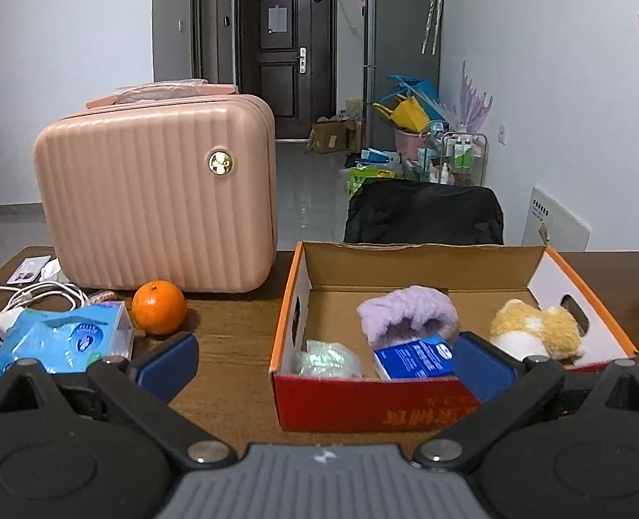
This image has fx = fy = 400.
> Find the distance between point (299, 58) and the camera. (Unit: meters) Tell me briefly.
About 4.16 m.
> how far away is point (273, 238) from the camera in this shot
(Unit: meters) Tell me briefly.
Maybe 0.49 m.
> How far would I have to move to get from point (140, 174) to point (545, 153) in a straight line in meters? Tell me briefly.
Around 1.43 m, point to point.
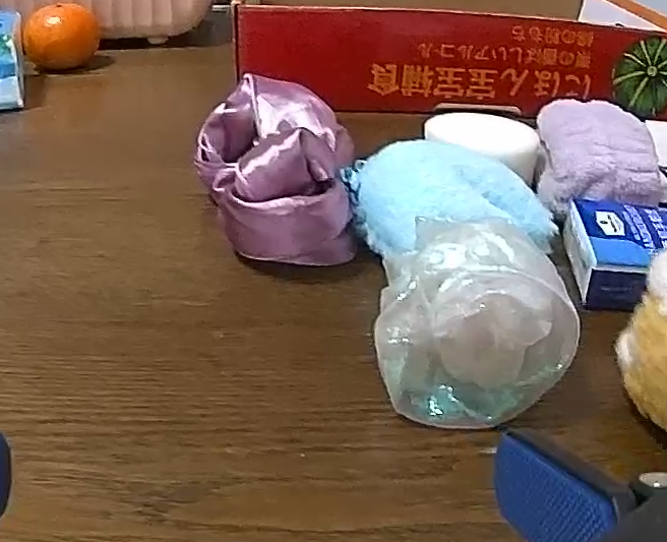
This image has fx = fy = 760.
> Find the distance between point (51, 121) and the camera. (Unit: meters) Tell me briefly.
About 0.47 m.
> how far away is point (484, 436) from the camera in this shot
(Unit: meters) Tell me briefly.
Maybe 0.23 m.
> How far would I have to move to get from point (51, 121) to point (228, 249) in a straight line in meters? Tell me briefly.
Around 0.22 m, point to point.
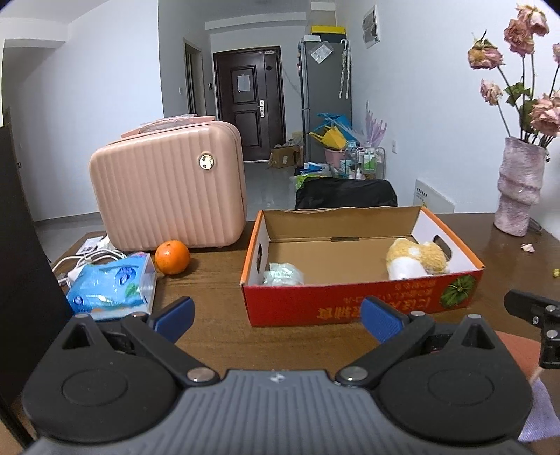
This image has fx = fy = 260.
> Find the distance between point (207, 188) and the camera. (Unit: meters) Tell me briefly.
About 0.43 m.
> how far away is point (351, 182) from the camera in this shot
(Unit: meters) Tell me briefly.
Maybe 1.23 m.
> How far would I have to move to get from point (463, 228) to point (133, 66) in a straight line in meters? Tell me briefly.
Around 2.95 m, point to point.
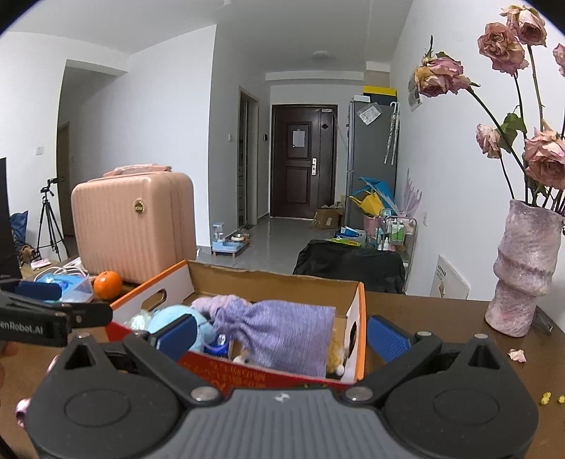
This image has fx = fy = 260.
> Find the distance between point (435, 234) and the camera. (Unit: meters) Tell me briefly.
About 1.36 m.
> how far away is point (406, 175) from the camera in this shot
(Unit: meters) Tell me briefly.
Maybe 2.11 m.
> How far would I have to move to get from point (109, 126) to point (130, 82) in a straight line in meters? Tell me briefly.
Around 0.66 m, point to point.
